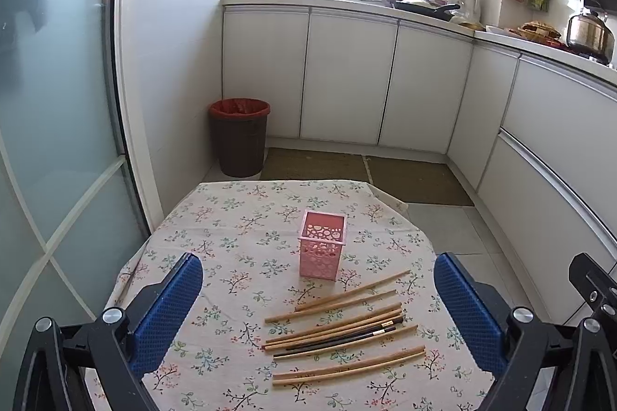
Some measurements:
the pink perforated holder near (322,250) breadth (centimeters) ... 6.9
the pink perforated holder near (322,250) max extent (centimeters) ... 11.9
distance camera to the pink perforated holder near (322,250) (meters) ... 0.456
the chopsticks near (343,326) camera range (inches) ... 16.2
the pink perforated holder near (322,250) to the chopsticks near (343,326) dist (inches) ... 5.1
